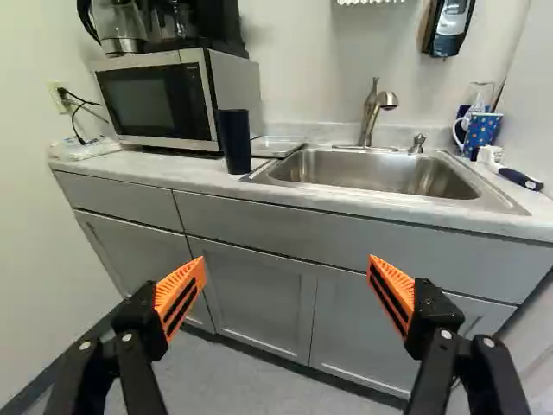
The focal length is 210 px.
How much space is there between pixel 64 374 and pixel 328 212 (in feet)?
1.49

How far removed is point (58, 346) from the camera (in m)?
0.89

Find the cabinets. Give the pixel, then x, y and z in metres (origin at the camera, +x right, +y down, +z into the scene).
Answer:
(254,290), at (-0.106, 0.257, 0.725)

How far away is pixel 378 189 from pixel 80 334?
5.044 ft

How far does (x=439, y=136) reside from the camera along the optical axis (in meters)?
0.83

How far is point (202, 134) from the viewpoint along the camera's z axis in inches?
28.05

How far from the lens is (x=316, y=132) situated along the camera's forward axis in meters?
0.97

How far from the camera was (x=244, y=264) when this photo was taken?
0.67 meters

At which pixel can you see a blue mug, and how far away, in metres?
[481, 130], 0.660 metres

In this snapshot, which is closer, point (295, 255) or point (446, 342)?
point (446, 342)

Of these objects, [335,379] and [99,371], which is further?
[335,379]

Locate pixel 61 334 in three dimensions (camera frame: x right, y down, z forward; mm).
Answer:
(-1007, 529, 897)

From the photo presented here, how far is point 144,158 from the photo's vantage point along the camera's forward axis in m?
0.77

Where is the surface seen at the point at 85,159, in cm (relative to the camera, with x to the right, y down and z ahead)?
(-75.3, -21.8, 76.8)

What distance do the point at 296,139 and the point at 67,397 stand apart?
3.348 ft

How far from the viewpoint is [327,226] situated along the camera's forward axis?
0.50 m

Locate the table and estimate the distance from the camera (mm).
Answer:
[186,174], 620 mm

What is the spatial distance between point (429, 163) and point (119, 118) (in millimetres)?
1194

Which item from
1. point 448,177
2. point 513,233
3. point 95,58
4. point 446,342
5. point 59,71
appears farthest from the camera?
point 95,58

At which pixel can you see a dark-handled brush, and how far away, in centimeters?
(518,177), 50.6 centimeters

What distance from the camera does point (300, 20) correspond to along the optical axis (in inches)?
31.97
